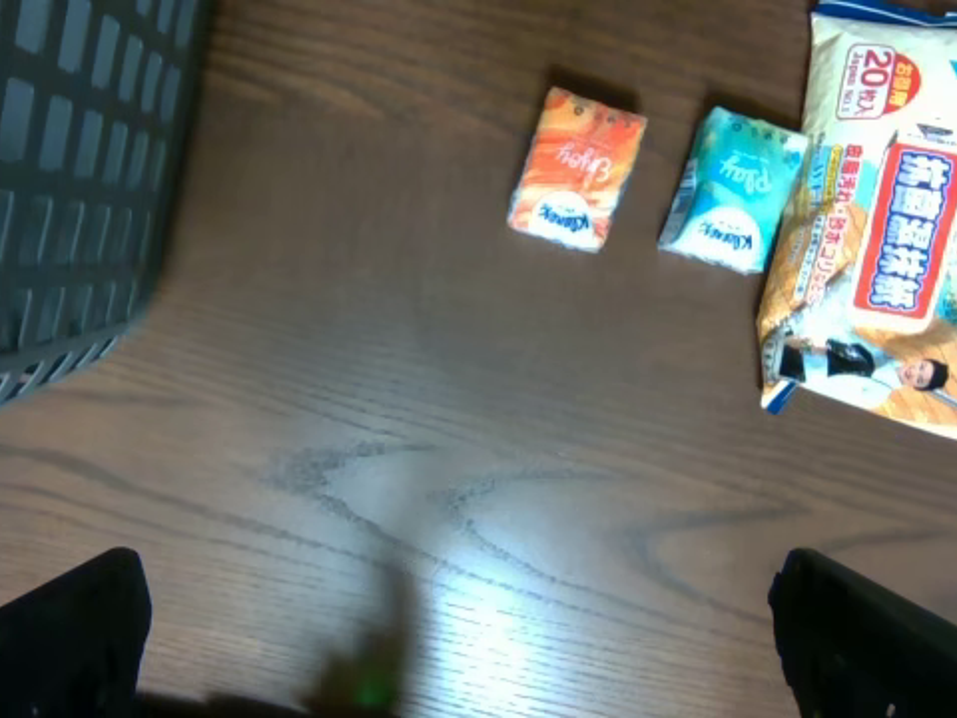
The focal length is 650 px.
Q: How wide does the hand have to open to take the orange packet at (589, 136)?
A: 5.2 cm
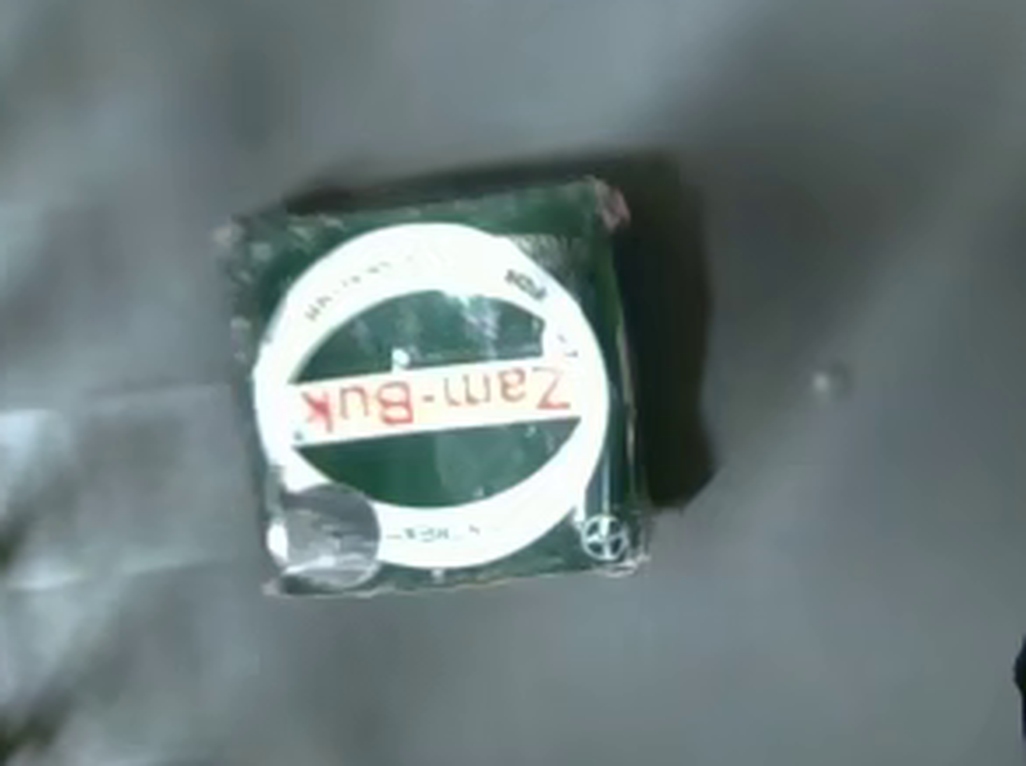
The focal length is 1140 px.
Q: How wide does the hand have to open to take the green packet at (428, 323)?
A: 6.1 cm
